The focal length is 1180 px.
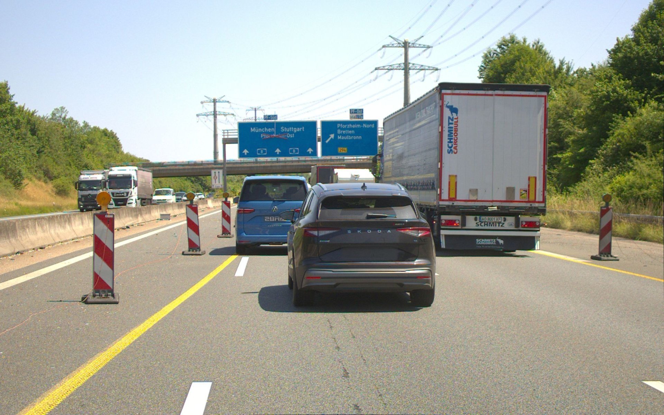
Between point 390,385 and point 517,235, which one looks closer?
point 390,385

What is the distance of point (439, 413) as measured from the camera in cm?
818

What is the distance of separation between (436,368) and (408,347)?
1.50 metres

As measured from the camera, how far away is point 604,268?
2392 centimetres

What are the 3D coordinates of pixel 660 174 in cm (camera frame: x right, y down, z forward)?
(1415, -123, 5079)

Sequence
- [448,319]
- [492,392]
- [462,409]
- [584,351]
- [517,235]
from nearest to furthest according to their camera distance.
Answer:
[462,409], [492,392], [584,351], [448,319], [517,235]

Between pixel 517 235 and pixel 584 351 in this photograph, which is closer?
pixel 584 351

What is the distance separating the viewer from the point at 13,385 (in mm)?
9149

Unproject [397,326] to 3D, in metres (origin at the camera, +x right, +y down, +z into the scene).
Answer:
(0.75, 1.36, 13.19)

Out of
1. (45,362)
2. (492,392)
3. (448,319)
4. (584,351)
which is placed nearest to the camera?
(492,392)

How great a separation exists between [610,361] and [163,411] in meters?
4.43

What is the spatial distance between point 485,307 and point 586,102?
57.1 meters

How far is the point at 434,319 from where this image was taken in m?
14.1

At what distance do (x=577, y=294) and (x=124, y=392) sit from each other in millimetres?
10075

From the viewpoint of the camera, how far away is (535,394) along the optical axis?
9001 mm

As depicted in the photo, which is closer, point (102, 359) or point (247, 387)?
point (247, 387)

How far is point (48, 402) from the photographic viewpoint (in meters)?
8.42

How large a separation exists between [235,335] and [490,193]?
1547 centimetres

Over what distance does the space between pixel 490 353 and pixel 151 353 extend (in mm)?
3163

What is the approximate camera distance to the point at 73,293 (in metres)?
17.5

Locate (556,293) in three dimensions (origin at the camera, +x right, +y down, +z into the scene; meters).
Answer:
(3.41, 1.35, 17.82)

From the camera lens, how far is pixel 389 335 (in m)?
12.3

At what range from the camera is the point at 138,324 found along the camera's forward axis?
13401mm
